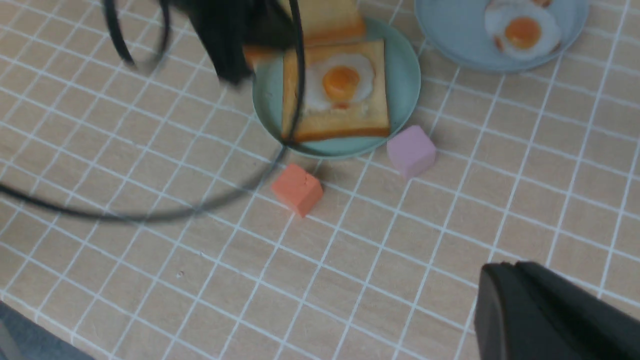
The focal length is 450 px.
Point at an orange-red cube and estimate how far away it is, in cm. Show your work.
Position in the image: (298, 188)
Opposite edges: (280, 174), (315, 204)
Apparent size = √((315 - 280)² + (204 - 174)²) = 46 px
Actual size ≈ 4.6 cm
Depth = focal length · actual size / apparent size = 450 · 4.6 / 46 = 45.0 cm
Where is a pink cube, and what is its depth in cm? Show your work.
Position in the image: (410, 150)
Opposite edges: (399, 133), (424, 171)
Apparent size = √((424 - 399)² + (171 - 133)²) = 45 px
Actual size ≈ 4.7 cm
Depth = focal length · actual size / apparent size = 450 · 4.7 / 45 = 47.0 cm
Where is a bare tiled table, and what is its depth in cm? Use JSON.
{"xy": [399, 240], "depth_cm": 44.1}
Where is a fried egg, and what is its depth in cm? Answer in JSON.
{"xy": [339, 83], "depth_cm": 48.6}
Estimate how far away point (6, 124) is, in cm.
55.7
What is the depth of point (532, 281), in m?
0.086
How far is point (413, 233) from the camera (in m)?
0.442
